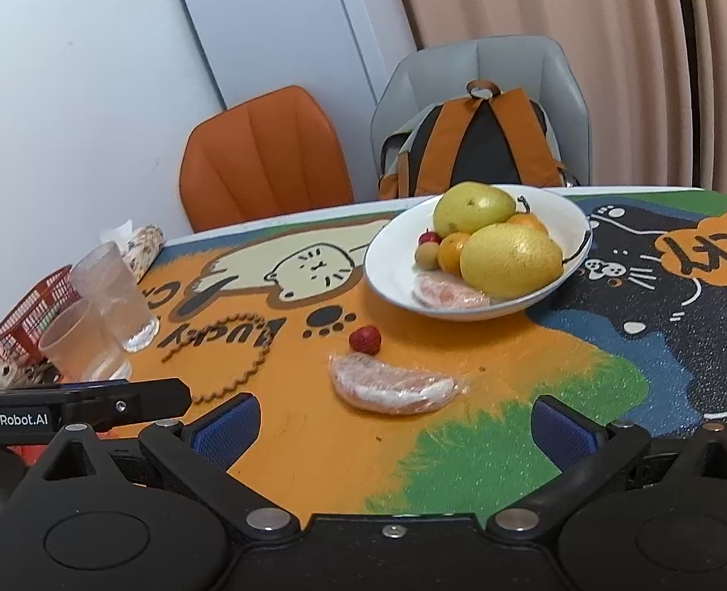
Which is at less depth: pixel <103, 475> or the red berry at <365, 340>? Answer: Pixel <103, 475> is in front.
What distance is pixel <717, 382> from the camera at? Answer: Approximately 206mm.
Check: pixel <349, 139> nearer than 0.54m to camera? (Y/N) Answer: N
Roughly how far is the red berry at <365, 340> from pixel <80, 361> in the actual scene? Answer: Roughly 320mm.
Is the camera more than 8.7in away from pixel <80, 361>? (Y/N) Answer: Y
